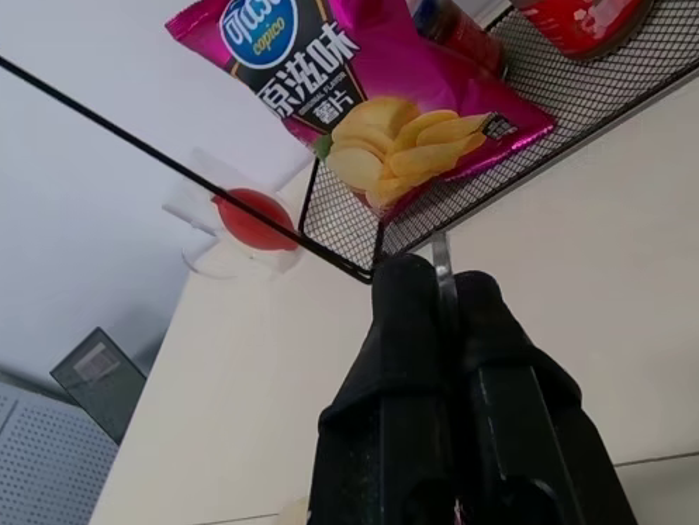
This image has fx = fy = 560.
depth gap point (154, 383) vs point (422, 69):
448 mm
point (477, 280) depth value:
91 mm
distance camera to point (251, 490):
387 mm
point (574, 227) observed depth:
258 mm
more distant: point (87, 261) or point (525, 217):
Point (87, 261)
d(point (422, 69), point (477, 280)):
219 mm
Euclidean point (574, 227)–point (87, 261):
893 mm
